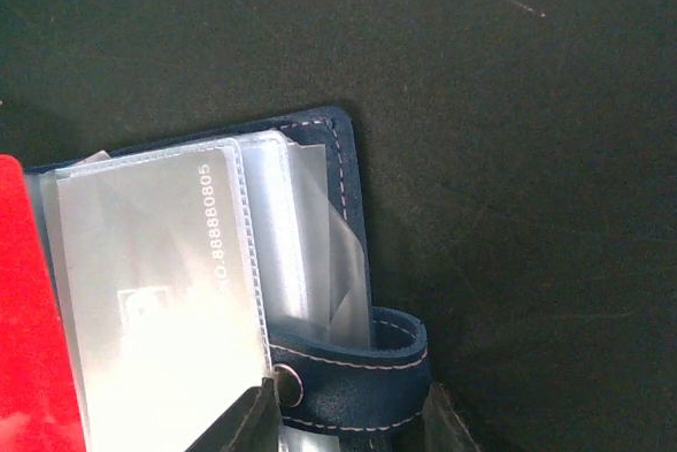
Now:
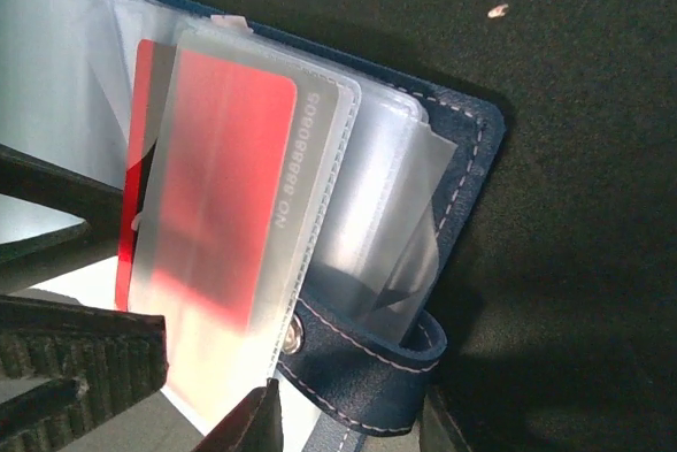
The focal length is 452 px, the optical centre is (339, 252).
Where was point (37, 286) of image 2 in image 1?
out of view
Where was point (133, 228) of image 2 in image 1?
moved
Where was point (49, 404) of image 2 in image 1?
out of view
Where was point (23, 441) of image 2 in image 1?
out of view
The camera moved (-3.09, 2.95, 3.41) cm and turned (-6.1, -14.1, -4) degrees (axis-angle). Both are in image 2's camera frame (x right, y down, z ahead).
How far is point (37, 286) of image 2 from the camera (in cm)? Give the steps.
In image 1: out of view, so can't triangulate
Depth by eye ≈ 17.2 cm
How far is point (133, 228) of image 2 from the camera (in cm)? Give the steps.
In image 1: it moved, so can't triangulate
Depth by eye ≈ 11.7 cm
